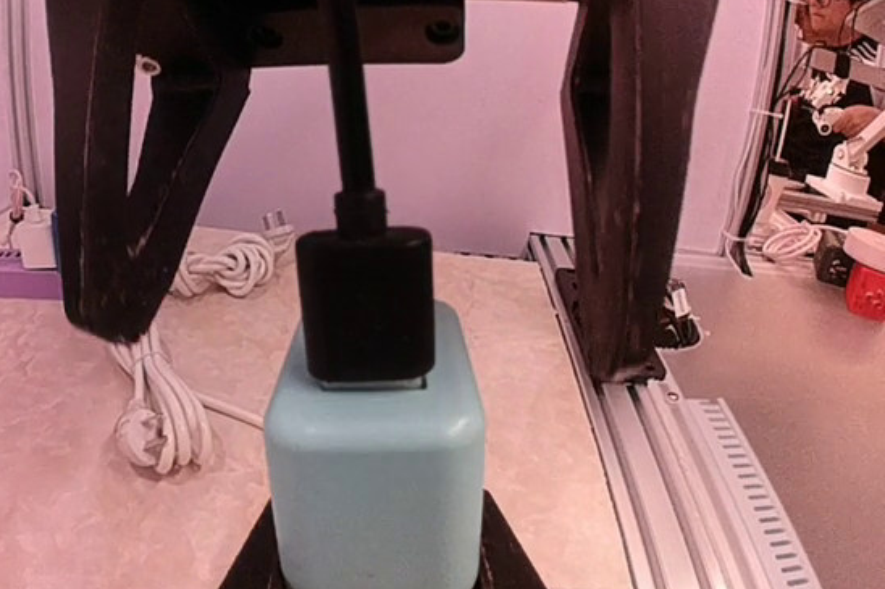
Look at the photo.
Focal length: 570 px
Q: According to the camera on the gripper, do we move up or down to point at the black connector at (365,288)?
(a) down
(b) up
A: b
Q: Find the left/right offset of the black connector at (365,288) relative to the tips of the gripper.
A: 0.2 cm to the left
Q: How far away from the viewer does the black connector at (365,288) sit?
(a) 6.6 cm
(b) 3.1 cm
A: a
